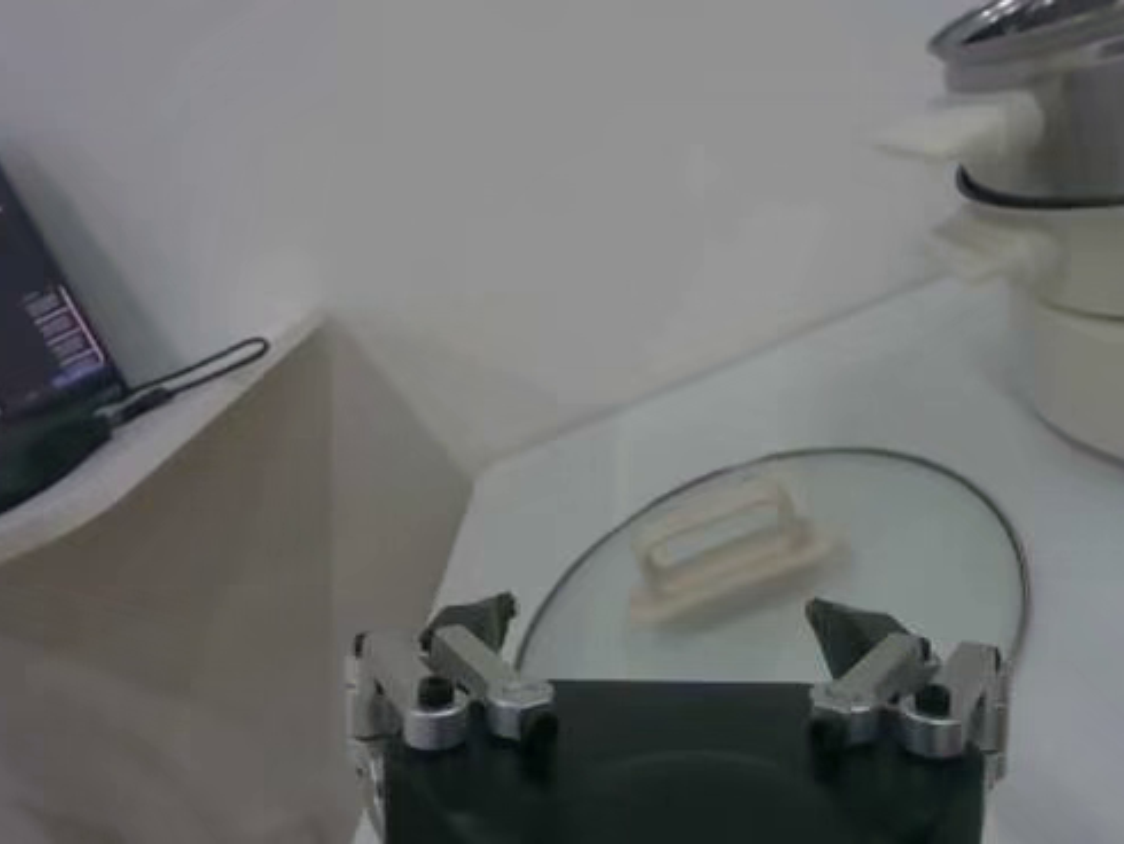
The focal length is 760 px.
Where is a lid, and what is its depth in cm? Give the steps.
Position in the image: (863, 528)
Opposite edges: (574, 565), (1024, 565)
Size in the image = 1024 - 574 = 450 px
Physical size ≈ 27.0 cm
Depth = focal length × physical size / size in the image = 760 × 27.0 / 450 = 45.6 cm
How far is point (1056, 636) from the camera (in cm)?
32.0
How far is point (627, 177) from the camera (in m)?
0.630
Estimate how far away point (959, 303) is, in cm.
60.5
